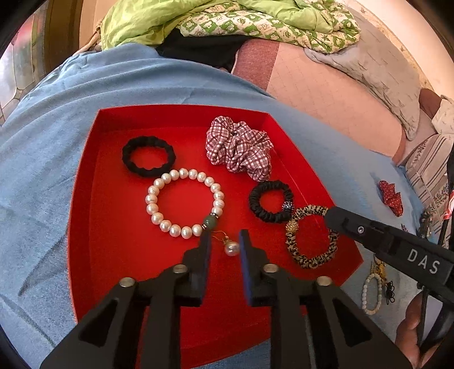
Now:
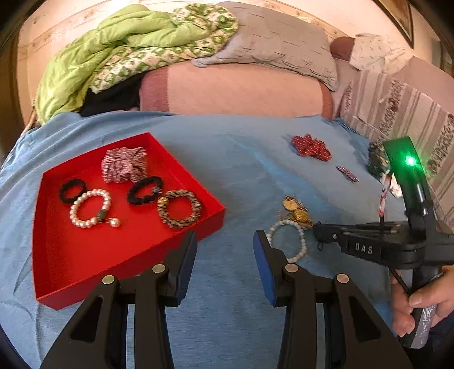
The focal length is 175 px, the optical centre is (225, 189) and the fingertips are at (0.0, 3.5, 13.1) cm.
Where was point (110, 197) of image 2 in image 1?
[222, 194]
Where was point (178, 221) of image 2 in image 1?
[309, 259]
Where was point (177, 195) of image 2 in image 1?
[305, 217]
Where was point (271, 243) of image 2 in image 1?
[365, 294]
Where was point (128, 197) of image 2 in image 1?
[255, 206]
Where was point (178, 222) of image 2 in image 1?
[309, 261]
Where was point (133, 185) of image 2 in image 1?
[256, 186]
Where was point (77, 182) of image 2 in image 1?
[158, 145]
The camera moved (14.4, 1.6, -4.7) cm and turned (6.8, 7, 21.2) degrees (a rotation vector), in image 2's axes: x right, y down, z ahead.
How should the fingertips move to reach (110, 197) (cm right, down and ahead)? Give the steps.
Same point in image 1: (222, 194)
Lens distortion: too large to triangulate
Depth ≈ 20.5 cm
Right of the camera ≈ -16.1 cm
Down from the camera ≈ 1.1 cm
From the fingertips = (right, down, depth) - fingertips = (-16.1, 1.1, 20.5) - (0.0, 3.5, 13.1) = (-16.1, -2.4, 7.4) cm
Would closing now pinch that exact spot? no
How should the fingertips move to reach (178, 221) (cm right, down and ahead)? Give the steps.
Same point in image 1: (309, 259)
Lens distortion: too large to triangulate
Depth ≈ 19.1 cm
Right of the camera ≈ -5.4 cm
Down from the camera ≈ 3.6 cm
From the fingertips = (right, down, depth) - fingertips = (-5.4, 3.6, 19.1) - (0.0, 3.5, 13.1) = (-5.4, 0.1, 6.0) cm
Would closing now pinch that exact spot? no
